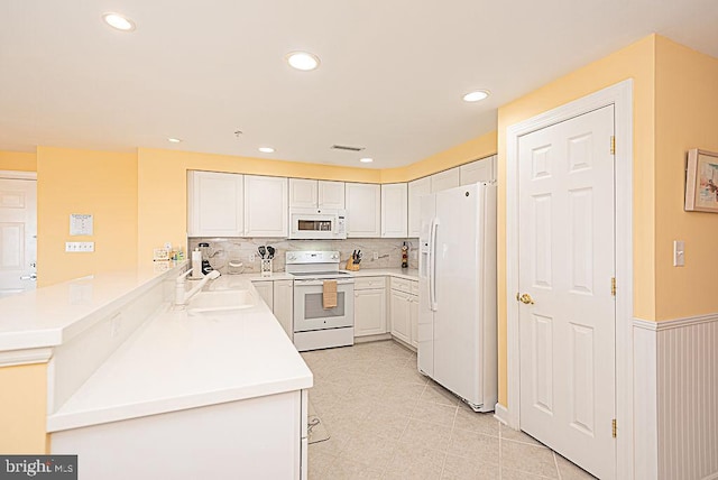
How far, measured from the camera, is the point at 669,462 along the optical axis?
167cm

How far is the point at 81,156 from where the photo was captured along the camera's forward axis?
12.8ft

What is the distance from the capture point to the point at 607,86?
189 centimetres

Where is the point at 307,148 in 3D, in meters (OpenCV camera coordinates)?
(-0.57, -1.03, 3.85)

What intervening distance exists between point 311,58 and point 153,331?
168 cm

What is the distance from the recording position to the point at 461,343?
280cm

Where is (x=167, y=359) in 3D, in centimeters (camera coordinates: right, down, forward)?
(-73, 45, 130)

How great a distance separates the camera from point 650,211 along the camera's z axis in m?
1.68

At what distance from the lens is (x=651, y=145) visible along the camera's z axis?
66.4 inches

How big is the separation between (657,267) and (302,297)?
3.35m

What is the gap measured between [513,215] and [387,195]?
2.70 metres

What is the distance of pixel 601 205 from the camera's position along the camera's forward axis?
1.89 m

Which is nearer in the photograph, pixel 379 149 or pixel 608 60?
pixel 608 60

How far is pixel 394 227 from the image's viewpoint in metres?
4.99

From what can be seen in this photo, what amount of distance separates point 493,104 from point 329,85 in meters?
1.25

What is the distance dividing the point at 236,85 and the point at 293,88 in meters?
0.38

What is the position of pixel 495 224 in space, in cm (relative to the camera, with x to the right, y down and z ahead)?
(108, -12, 271)

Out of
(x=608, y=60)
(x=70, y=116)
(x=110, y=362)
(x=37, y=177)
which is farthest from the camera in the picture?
(x=37, y=177)

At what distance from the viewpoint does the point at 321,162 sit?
14.8 ft

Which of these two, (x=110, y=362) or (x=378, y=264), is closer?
(x=110, y=362)

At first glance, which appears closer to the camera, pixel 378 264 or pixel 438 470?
pixel 438 470

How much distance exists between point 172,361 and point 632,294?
215 centimetres

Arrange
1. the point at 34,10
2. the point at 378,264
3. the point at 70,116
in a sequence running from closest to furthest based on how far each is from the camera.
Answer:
the point at 34,10 < the point at 70,116 < the point at 378,264
